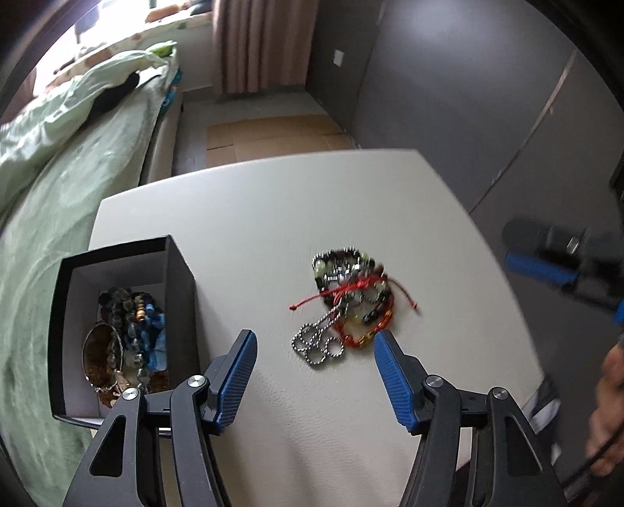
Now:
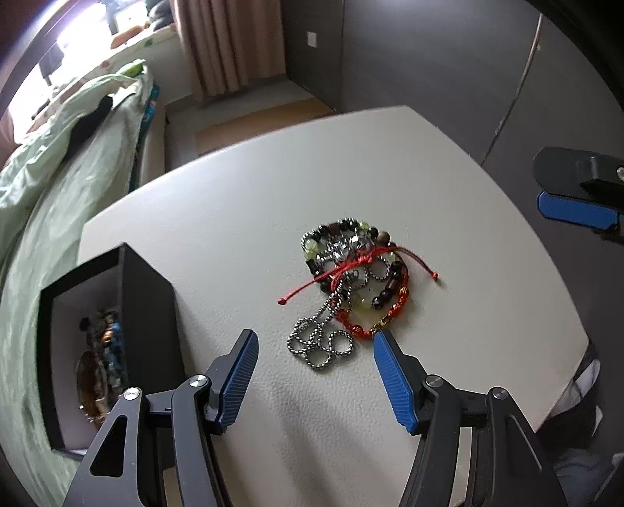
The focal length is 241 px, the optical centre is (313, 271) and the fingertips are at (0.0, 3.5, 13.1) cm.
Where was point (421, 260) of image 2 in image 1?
[405, 291]
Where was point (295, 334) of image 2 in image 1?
[299, 335]
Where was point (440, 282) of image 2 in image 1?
[418, 311]
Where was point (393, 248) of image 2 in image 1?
[385, 278]
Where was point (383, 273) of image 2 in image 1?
[374, 297]
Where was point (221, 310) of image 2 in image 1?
[237, 307]
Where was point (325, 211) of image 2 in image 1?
[334, 238]
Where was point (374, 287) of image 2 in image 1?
[366, 307]
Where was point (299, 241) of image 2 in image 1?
[310, 260]
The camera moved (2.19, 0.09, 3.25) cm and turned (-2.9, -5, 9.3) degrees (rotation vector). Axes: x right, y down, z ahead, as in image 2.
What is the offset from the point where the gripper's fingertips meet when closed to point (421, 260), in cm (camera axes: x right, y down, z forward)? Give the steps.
In image 1: (405, 291)
Lens distortion: too large to triangulate
Estimated depth ~ 15.1 cm
Right of the camera ~ 7.3 cm
Down from the camera ~ -0.7 cm
Offset = (right, down, depth) - fingertips = (7.3, -0.7, 15.1) - (0.0, 3.5, 13.1) = (7.3, -4.2, 2.0) cm
Between the fingers? no
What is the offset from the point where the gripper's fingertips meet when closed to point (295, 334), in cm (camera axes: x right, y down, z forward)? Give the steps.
In image 1: (299, 335)
Lens distortion: small
With the camera's turn undone = (299, 335) rotated by (2.9, 5, -9.3) degrees = (329, 322)
Parallax in x = 329 - 295 = 34 px
Pixels from centre = 329 - 313 = 16 px
Depth = (focal length * move right - pixels from centre * move ahead) / parallax = (241 * 2.19 - 16 * 3.25) / 34 = (527.79 - 52) / 34 = 475.79 / 34 = 14.0 cm
Right of the camera ~ -1.1 cm
Down from the camera ~ 3.8 cm
Offset = (right, down, depth) - fingertips = (-1.1, 3.8, 14.0) - (0.0, 3.5, 13.1) = (-1.1, 0.3, 0.9) cm
Between the fingers? maybe
